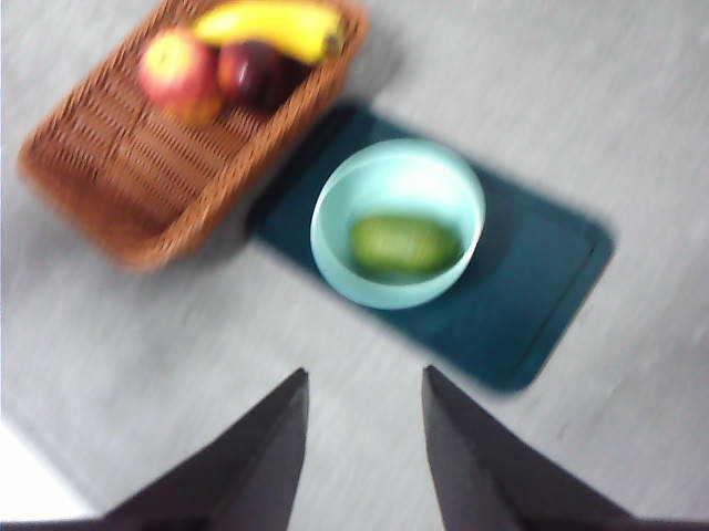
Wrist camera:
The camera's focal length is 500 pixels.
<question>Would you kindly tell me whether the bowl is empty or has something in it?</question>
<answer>The bowl has something in it.</answer>
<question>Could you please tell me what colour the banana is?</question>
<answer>The banana is yellow.</answer>
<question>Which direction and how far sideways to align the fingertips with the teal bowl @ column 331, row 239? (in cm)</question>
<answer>2.4 centimetres left</answer>
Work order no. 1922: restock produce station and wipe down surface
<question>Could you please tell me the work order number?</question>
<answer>The work order number is 1922.</answer>
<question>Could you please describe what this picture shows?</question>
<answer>A gripper is above a grey surface holding a brown basket of fruit and a dark tray, with a bowl containing a green item resting on the tray.</answer>
